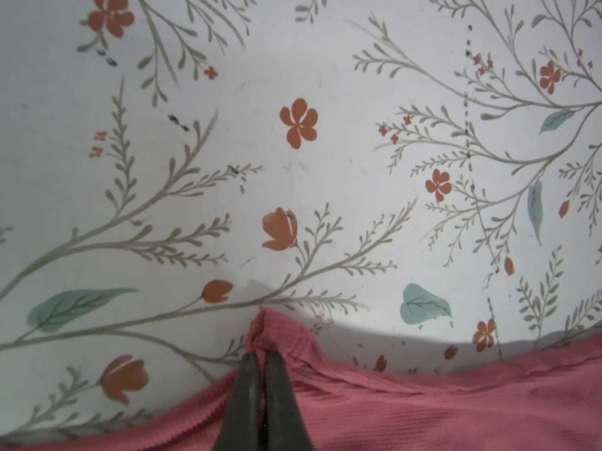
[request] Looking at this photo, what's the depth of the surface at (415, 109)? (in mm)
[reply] 120 millimeters
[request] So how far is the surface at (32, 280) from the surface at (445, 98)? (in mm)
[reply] 174 millimeters
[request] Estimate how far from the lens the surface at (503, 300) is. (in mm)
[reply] 151 millimeters
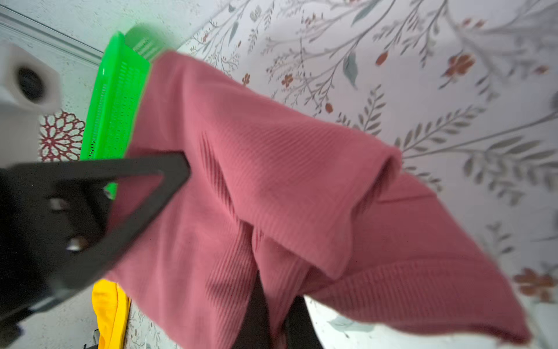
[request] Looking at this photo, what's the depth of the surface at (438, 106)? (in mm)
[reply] 124 millimeters
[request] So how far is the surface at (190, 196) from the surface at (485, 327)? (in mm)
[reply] 170 millimeters
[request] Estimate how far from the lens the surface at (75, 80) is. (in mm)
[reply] 532 millimeters
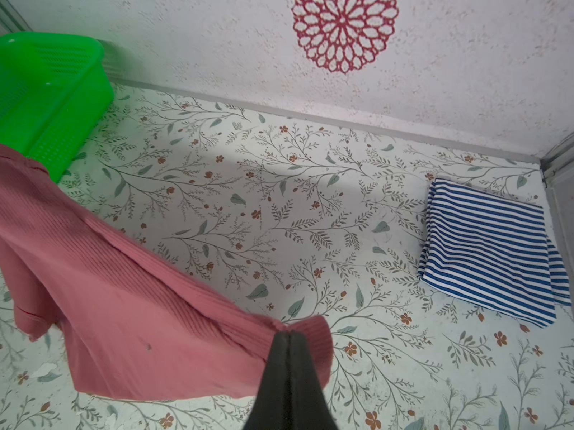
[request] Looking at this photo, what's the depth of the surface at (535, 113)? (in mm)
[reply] 418 millimeters
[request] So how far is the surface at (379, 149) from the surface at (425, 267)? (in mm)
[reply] 233 millimeters
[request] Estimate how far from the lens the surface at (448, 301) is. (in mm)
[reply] 356 millimeters
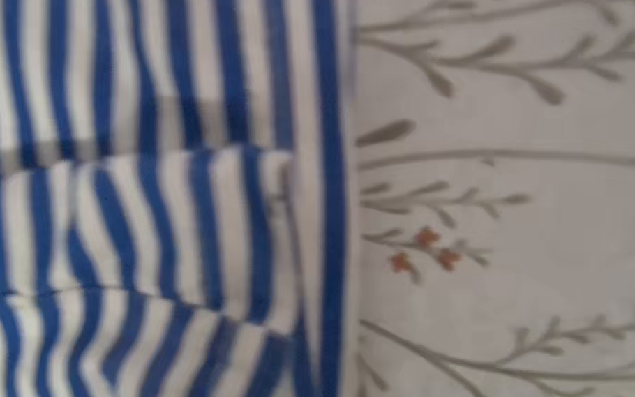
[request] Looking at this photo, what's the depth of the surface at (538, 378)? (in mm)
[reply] 105 millimeters
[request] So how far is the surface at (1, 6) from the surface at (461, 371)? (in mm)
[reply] 115 millimeters
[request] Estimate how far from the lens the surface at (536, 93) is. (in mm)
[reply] 99 millimeters
